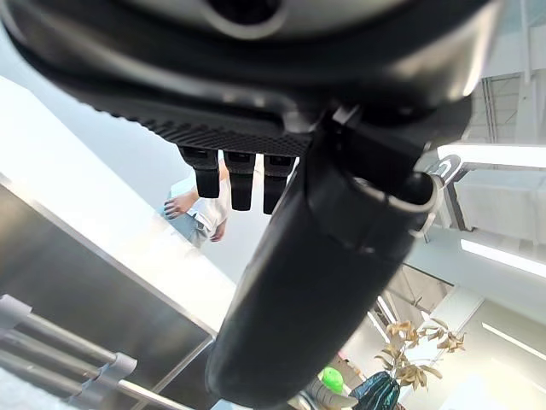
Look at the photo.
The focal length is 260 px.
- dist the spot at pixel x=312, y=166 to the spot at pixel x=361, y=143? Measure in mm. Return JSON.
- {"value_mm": 14}
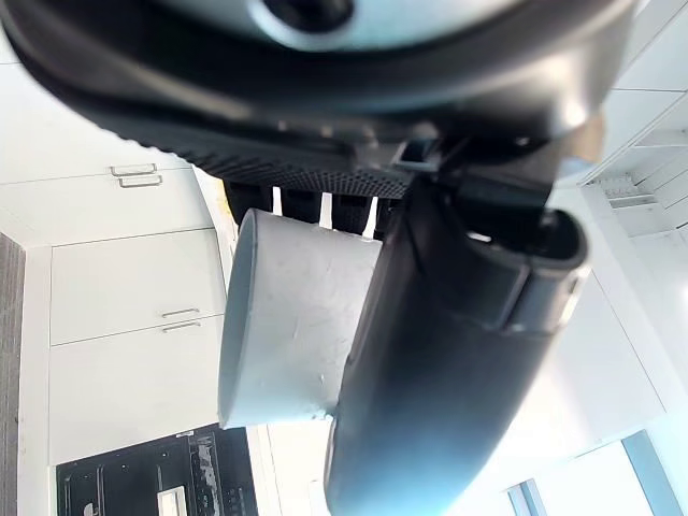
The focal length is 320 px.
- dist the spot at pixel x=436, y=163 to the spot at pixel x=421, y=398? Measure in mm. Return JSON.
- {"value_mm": 48}
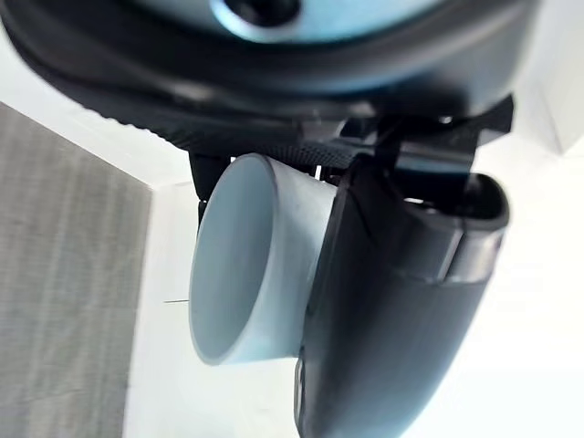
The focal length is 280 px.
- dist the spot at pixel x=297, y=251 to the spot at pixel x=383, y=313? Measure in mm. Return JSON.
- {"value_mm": 38}
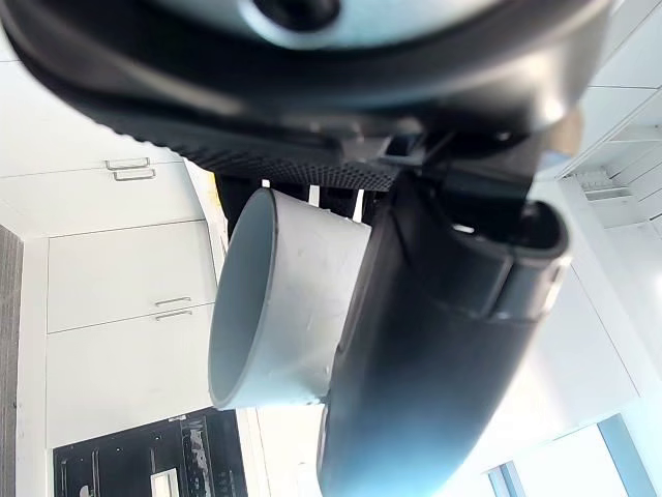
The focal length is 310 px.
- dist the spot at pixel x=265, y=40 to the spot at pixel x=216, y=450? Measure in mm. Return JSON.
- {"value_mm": 1431}
